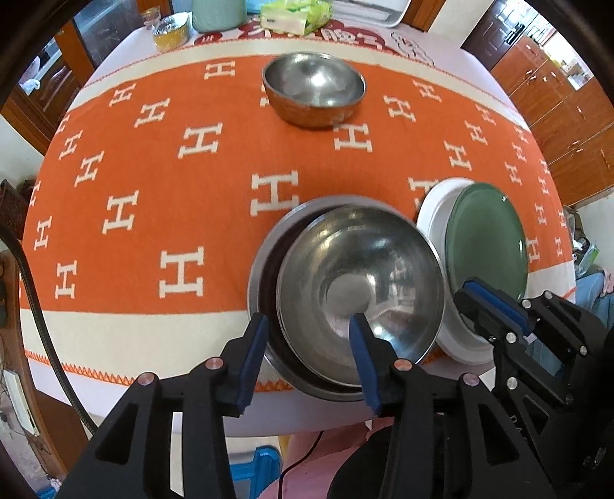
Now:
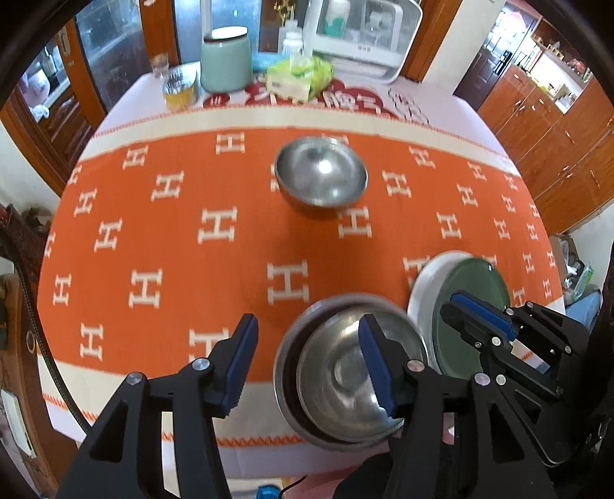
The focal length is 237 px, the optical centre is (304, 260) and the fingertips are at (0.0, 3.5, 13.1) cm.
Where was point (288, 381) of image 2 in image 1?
[268, 306]
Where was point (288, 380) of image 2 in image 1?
[266, 304]
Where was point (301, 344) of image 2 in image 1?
[282, 255]
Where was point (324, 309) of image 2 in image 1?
[311, 211]
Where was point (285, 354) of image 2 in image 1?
[262, 264]
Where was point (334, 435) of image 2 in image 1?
[328, 379]
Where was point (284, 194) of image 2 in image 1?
[274, 105]
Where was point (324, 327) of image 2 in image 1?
[313, 233]
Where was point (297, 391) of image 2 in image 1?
[278, 321]
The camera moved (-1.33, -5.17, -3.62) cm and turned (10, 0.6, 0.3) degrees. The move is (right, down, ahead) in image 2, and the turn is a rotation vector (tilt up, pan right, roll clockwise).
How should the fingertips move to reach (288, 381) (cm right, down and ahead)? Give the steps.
Same point in image 1: (268, 306)
Lens distortion: too large to triangulate
Estimated depth ≈ 18.8 cm
Right of the camera ≈ -1.4 cm
Down from the camera ≈ 10.5 cm
From the fingertips = (right, down, depth) − fingertips = (-1.4, 10.5, 18.8) − (0.0, 3.5, 13.1) = (-1.4, 7.0, 5.7) cm
Between the fingers? no
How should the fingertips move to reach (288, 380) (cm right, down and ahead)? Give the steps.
Same point in image 1: (266, 304)
Lens distortion: too large to triangulate
Estimated depth ≈ 18.8 cm
Right of the camera ≈ -1.5 cm
Down from the camera ≈ 10.4 cm
From the fingertips = (right, down, depth) − fingertips = (-1.5, 10.4, 18.8) − (0.0, 3.5, 13.1) = (-1.5, 6.9, 5.7) cm
Between the fingers? no
